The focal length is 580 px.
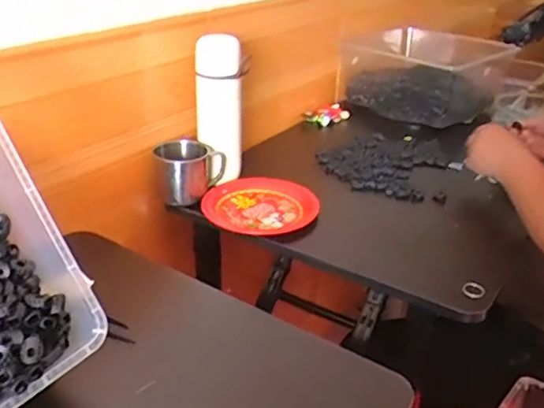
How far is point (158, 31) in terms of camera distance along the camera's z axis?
890 mm

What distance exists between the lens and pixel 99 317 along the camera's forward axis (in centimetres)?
52.2

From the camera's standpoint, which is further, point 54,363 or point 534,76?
point 534,76

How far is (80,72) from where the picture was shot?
3.019 ft

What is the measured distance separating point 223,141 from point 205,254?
6.99 inches

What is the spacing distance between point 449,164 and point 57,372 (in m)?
0.796

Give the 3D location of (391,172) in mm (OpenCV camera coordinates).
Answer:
(205, -53, 998)

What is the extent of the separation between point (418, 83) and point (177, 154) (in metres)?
0.532

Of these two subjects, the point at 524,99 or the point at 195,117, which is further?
the point at 524,99

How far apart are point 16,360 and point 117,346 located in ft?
0.469

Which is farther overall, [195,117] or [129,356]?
[195,117]

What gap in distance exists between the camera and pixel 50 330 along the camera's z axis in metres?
0.510

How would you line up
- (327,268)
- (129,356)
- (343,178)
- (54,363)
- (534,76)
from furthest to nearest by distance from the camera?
(534,76) → (343,178) → (327,268) → (129,356) → (54,363)

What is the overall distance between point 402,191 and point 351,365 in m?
0.422

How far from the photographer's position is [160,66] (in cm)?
91.4

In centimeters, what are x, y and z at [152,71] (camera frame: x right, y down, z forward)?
(-18.9, -21.0, 91.9)

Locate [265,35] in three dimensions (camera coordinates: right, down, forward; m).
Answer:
(-0.013, -0.327, 1.127)

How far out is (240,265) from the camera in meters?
1.140

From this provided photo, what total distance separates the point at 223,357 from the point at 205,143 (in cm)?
40.6

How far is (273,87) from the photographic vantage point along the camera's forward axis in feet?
3.973

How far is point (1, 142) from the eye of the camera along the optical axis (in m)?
0.504

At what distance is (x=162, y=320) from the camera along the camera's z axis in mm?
628

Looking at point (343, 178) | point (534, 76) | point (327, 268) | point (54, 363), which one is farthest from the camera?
point (534, 76)
